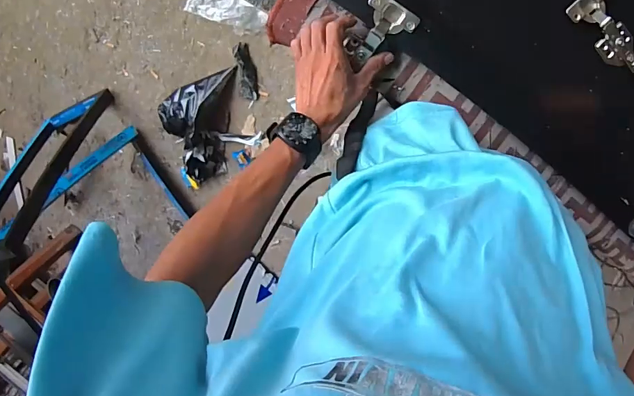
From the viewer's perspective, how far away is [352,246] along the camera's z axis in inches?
13.22

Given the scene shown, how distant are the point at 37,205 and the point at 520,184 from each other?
1.305 meters

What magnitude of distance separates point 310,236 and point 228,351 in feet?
0.510

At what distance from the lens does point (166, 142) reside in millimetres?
1430

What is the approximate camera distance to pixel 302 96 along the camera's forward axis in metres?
0.469

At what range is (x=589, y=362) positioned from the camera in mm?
235

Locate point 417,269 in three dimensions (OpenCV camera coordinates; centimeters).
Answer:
(6.7, 4.8, 27.9)

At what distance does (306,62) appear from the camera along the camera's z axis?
45.8 centimetres

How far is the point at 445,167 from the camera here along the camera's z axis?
35.6cm

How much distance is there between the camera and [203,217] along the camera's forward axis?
0.379m

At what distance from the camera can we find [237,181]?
0.419 meters

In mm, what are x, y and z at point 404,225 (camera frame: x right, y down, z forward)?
(66, 21, 318)

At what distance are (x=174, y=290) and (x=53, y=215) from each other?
1.682 m

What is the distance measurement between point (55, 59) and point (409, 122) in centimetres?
157.7

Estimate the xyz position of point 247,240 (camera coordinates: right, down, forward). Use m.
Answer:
(-0.067, 0.040, 0.402)

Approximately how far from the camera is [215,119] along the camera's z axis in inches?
52.37
